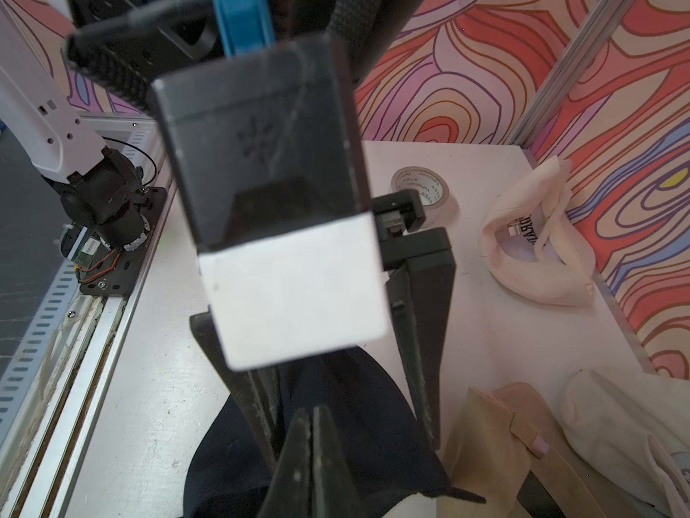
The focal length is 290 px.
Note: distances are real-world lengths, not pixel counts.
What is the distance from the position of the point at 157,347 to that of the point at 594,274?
27.21 inches

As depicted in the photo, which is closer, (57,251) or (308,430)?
(308,430)

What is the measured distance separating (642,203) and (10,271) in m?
0.95

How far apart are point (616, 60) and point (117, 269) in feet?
2.81

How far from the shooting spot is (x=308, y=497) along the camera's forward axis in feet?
0.21

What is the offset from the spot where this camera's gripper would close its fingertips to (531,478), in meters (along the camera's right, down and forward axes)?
(0.197, 0.158, 0.223)

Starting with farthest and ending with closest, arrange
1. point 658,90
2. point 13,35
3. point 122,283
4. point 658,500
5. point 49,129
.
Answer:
1. point 658,90
2. point 122,283
3. point 658,500
4. point 49,129
5. point 13,35

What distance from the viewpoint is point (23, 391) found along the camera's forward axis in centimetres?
31.3

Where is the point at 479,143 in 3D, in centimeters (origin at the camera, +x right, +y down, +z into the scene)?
(31.0, -25.3, 71.8)

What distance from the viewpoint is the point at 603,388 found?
39.0cm

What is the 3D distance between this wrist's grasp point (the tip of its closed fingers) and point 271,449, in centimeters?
4.2

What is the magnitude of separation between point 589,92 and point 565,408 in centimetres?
51.9

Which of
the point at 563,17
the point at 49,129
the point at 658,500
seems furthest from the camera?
the point at 563,17

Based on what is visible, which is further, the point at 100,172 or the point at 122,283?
the point at 122,283

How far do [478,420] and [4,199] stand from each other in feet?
2.50

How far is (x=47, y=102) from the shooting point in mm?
259

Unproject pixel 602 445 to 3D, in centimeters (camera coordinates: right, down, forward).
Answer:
(26.5, 18.1, 33.3)

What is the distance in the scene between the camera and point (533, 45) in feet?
1.85

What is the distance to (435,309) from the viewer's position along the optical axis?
127 mm

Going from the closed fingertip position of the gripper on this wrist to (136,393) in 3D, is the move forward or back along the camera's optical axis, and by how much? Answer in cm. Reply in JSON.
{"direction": "forward", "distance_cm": 23.8}

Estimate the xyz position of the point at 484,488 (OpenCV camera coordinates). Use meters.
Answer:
(0.119, 0.186, 0.266)

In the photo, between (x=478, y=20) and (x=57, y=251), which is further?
(x=478, y=20)

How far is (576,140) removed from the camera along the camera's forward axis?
59.2 cm

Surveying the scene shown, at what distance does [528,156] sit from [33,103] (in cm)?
81.0

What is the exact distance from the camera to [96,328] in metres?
0.36

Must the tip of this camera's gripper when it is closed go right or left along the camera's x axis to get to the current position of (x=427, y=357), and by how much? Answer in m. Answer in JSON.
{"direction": "right", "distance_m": 0.044}

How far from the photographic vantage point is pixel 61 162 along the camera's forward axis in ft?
0.94
